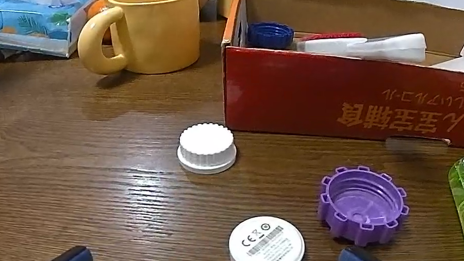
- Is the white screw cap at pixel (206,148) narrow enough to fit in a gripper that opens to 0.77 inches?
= No.
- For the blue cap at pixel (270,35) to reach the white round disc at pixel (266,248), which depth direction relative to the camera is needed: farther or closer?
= closer
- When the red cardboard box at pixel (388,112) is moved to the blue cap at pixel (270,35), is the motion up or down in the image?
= up
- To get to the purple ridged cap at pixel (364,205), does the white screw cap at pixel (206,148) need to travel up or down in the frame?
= down
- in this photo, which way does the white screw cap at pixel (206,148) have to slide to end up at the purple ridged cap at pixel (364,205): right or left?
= right
